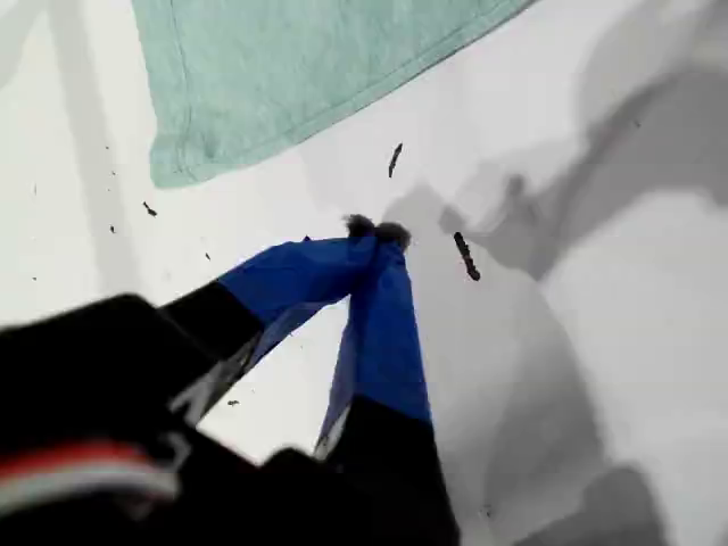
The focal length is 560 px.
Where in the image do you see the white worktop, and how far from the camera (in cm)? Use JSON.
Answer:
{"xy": [637, 377], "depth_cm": 14.2}

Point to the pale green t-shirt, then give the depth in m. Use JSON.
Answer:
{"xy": [297, 68], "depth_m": 0.192}

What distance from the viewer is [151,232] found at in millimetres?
256

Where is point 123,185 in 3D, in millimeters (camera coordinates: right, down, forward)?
(-111, -41, 263)

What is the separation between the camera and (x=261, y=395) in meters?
0.226

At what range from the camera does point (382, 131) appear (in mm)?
176

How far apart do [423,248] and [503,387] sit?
0.048 metres

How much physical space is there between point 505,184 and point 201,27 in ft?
0.448

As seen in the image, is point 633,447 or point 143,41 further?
point 143,41

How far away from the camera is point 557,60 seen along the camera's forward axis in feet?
0.468

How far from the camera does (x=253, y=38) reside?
20.1cm

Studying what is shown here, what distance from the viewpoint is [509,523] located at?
0.169 m

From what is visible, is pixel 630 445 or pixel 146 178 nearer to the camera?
pixel 630 445

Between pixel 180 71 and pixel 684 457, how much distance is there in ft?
0.714

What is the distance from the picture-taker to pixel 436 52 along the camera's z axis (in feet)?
0.530

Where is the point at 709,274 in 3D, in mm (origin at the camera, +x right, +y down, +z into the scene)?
(80, 0, 130)

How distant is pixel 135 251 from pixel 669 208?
22.2 centimetres

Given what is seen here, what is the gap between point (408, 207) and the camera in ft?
0.571

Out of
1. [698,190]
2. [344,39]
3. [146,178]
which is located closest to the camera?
[698,190]
